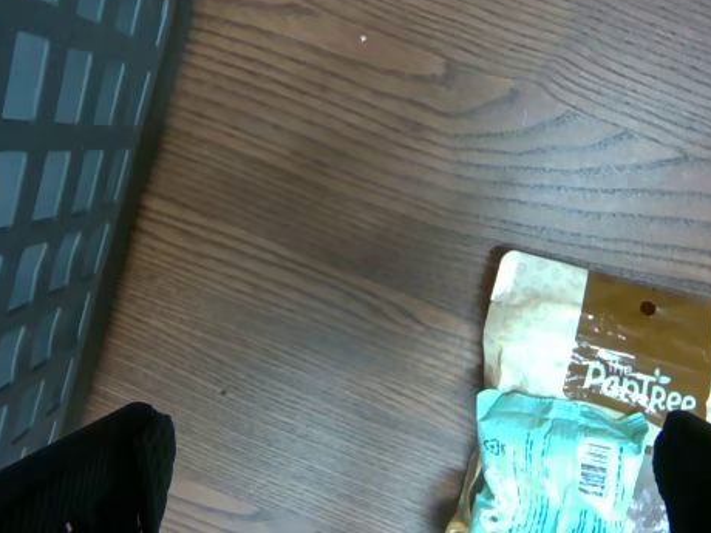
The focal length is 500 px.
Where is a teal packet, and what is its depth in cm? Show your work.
Pixel: (561, 453)
Edge pixels: (483, 461), (639, 468)
Apparent size = sqrt((639 - 483)^2 + (468 - 461)^2) = 156 px
True size ≈ 7.3 cm
Distance from the camera = focal length * true size / apparent size = 500 * 7.3 / 156 = 23.4 cm
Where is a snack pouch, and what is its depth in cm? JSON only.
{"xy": [612, 345], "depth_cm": 24.3}
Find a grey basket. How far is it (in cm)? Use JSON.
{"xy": [42, 71], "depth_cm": 15.3}
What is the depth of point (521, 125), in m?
0.258
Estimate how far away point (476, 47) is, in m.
0.253
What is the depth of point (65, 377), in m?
0.247
